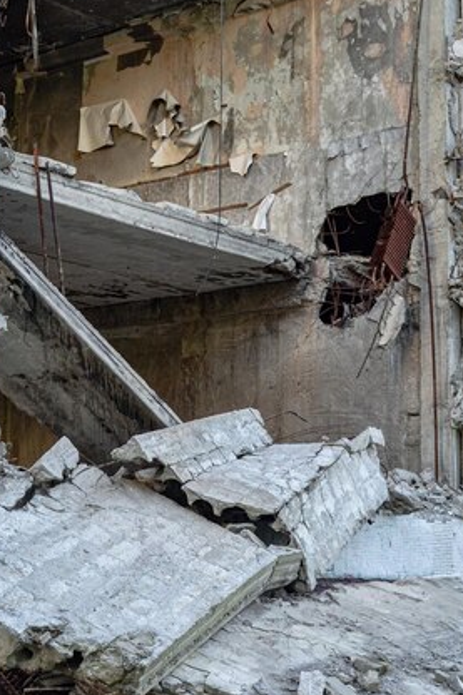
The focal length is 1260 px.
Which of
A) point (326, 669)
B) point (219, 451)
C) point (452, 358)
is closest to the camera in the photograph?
point (326, 669)

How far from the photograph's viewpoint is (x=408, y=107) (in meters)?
11.3

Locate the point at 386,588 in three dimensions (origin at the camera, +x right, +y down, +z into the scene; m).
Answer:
(1.12, 1.73, 9.05)

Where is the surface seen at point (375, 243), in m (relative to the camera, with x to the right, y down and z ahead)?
(1.33, -0.97, 11.69)

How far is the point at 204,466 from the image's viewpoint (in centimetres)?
815

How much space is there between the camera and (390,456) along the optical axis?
1109cm

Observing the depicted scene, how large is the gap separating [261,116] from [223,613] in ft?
21.2

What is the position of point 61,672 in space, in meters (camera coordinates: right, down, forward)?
(-0.85, 1.62, 6.26)

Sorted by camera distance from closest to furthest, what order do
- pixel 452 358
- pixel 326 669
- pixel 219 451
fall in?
pixel 326 669 → pixel 219 451 → pixel 452 358

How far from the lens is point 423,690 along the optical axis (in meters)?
6.98

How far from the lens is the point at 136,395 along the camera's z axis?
351 inches

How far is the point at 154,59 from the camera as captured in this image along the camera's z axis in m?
13.0

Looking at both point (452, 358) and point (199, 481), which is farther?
point (452, 358)

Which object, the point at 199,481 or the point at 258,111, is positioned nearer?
the point at 199,481

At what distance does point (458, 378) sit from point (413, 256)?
115cm

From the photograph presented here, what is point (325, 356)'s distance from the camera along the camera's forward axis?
11.4 meters

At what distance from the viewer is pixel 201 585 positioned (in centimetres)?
696

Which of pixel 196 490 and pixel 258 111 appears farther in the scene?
pixel 258 111

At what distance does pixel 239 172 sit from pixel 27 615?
6892mm

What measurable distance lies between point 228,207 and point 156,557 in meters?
5.80

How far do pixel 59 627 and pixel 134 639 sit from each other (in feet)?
1.21

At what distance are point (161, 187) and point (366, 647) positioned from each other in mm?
6466

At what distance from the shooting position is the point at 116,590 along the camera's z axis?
6.64 meters
